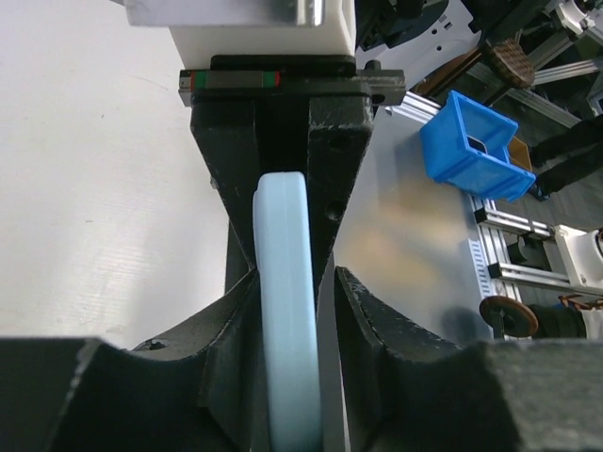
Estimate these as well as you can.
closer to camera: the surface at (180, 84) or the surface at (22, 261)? surface at (180, 84)
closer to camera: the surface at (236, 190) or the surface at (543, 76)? surface at (236, 190)
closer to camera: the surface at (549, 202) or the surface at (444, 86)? surface at (444, 86)
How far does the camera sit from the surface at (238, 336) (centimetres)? 9.5
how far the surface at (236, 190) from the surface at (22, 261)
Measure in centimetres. 35.8
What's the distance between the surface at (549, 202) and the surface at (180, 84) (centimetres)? 332.6
